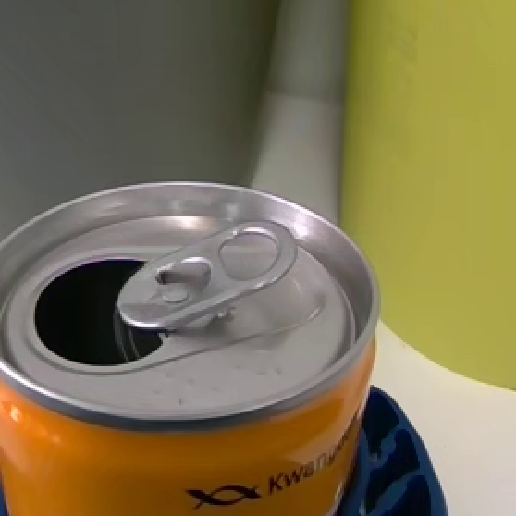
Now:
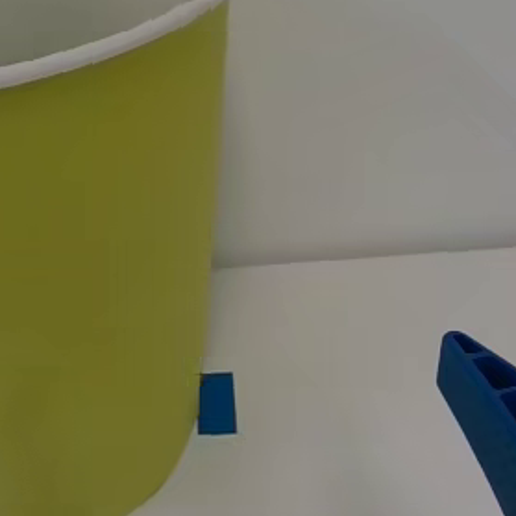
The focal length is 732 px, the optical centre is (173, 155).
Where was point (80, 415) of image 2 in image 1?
out of view
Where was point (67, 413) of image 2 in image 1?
out of view
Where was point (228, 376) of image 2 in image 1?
out of view
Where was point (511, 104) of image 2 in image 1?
out of view
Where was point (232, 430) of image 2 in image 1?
out of view
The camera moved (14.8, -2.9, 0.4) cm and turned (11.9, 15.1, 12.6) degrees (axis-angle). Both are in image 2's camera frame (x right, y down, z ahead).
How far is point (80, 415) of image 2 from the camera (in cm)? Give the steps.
Match in image 1: out of view, so can't triangulate
Depth ≈ 26.1 cm
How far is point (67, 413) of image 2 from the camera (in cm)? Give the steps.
Match in image 1: out of view, so can't triangulate
Depth ≈ 25.8 cm
